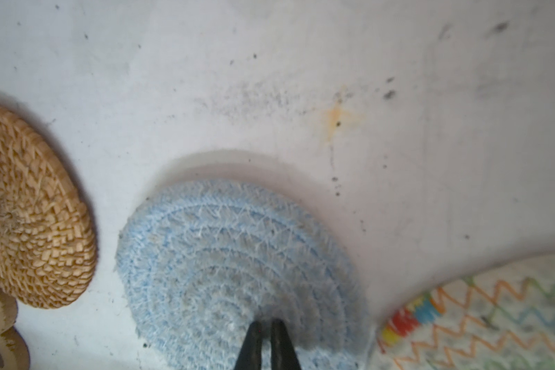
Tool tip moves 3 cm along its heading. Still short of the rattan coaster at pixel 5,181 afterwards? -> Yep
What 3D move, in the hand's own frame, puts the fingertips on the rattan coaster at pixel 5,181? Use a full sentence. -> In gripper coordinates, the offset from the fingertips to the rattan coaster at pixel 5,181 is 127 mm to the left, 44 mm up and 47 mm forward.
